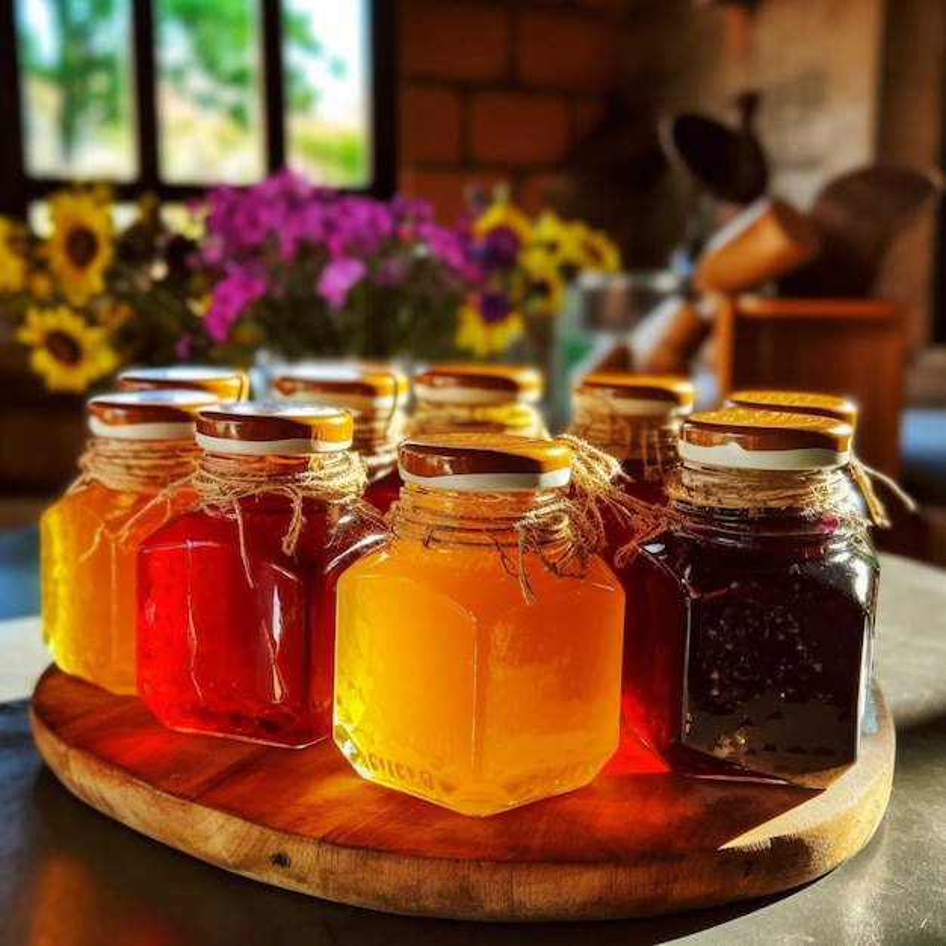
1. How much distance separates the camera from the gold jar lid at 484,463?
51.2 cm.
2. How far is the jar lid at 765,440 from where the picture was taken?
52.9 cm.
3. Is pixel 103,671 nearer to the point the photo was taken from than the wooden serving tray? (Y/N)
N.
